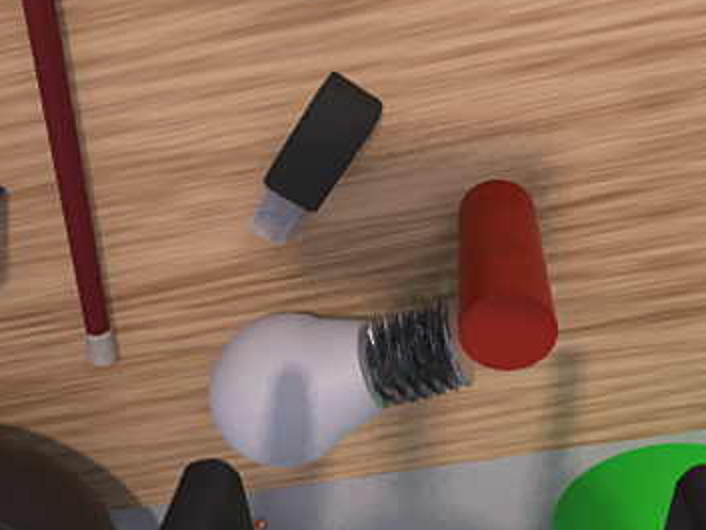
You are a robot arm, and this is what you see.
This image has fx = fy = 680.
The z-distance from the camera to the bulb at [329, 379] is 0.19m.
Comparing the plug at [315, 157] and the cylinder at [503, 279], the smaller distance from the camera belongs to the cylinder.
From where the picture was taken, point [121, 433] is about 0.26m away.
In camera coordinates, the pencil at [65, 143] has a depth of 0.19m.
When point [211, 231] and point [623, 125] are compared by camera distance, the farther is point [211, 231].
